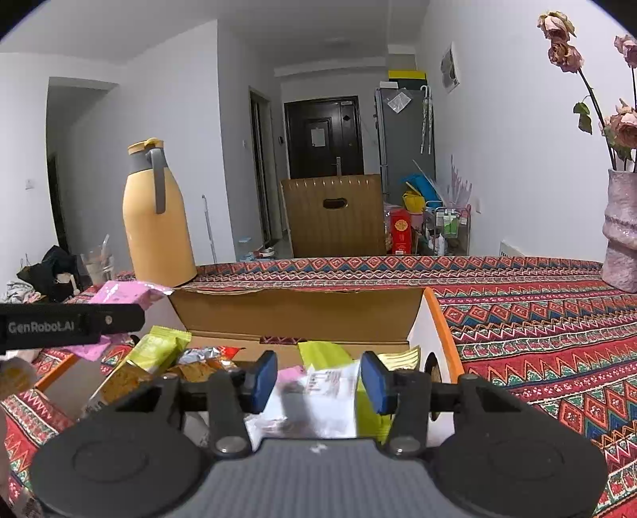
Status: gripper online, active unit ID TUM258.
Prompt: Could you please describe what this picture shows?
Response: A gripper is in front of an open box of packaged items on a red patterned cloth, with a yellow thermal jug, a vase of flowers and a room with a dark door beyond.

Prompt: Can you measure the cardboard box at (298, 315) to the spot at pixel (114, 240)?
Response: 3.63 m

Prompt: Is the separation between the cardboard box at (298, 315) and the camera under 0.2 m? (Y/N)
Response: N

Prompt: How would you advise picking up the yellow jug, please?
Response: Grasp its dark handle and keep it upright.

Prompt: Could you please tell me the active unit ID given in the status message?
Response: TUM258

